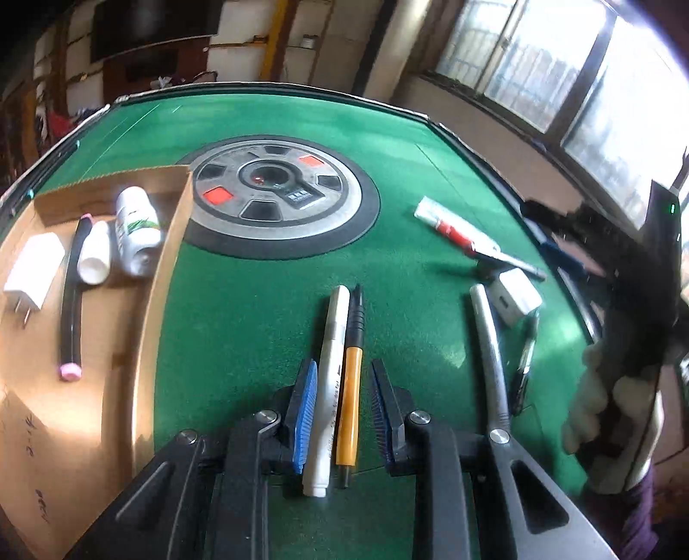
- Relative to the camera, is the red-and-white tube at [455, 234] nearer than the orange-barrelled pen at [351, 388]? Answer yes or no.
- no
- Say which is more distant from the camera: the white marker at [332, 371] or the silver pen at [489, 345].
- I think the silver pen.
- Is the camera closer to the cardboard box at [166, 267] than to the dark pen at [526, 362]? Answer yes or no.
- yes
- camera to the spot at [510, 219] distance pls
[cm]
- It's about 36 cm away.
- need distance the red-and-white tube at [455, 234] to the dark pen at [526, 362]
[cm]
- The distance is about 15 cm.
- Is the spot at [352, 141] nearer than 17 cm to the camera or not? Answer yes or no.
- no
